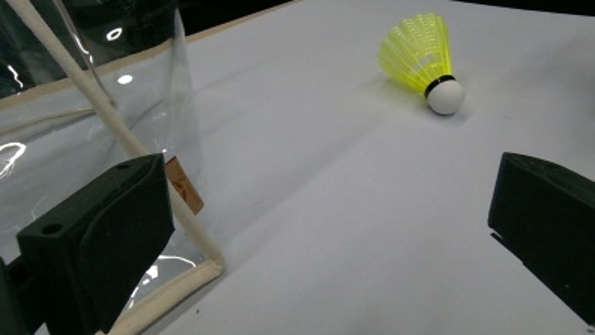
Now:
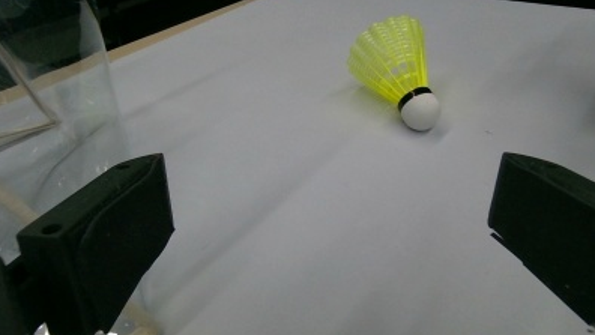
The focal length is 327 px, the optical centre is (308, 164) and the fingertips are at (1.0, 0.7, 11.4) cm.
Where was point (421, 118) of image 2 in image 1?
[446, 104]
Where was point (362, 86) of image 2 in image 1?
[390, 78]
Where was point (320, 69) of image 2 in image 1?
[349, 64]
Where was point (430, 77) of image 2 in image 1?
[454, 67]
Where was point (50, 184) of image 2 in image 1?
[115, 153]
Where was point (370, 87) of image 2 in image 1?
[397, 79]
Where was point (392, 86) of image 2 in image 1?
[420, 74]
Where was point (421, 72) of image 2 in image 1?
[446, 63]
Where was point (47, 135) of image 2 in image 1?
[105, 114]
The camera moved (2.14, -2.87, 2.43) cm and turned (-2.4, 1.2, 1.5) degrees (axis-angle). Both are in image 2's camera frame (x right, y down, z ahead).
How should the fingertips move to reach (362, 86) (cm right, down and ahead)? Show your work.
Same point in image 1: (390, 78)
Lens distortion: small
Without the rotation = (390, 78) rotated by (2.4, -1.2, -1.5) degrees = (381, 62)
Shift in y = 62 - 86 = -24 px
Pixels from centre = 62 - 164 = -102 px
Depth = (focal length * move down - pixels from centre * move ahead) / shift = (327 * (-2.87) - (-102) * 2.43) / (-24) = (-938.49 - (-247.86)) / (-24) = -690.63 / (-24) = 28.8 cm
Right of the camera = (x - centre x) * depth / focal length = (362 - 308) * 28.8 / 327 = 4.8 cm
Down from the camera = (y - centre y) * depth / focal length = (86 - 164) * 28.8 / 327 = -6.9 cm
From the fingertips = (right, down, depth) - fingertips = (4.8, -6.9, 28.8) - (1.0, 0.7, 11.4) = (3.8, -7.6, 17.4) cm
Between the fingers? no
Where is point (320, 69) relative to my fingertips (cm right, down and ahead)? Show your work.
Same point in image 1: (349, 64)
Lens distortion: small
Without the rotation = (349, 64) rotated by (2.4, -1.2, -1.5) degrees = (340, 48)
Shift in y = 48 - 69 = -21 px
Pixels from centre = 48 - 164 = -116 px
Depth = (focal length * move down - pixels from centre * move ahead) / shift = (327 * (-2.87) - (-116) * 2.43) / (-21) = (-938.49 - (-281.88)) / (-21) = -656.61 / (-21) = 31.3 cm
Right of the camera = (x - centre x) * depth / focal length = (320 - 308) * 31.3 / 327 = 1.1 cm
Down from the camera = (y - centre y) * depth / focal length = (69 - 164) * 31.3 / 327 = -9.1 cm
From the fingertips = (right, down, depth) - fingertips = (1.1, -9.1, 31.3) - (1.0, 0.7, 11.4) = (0.1, -9.8, 19.9) cm
Between the fingers? no
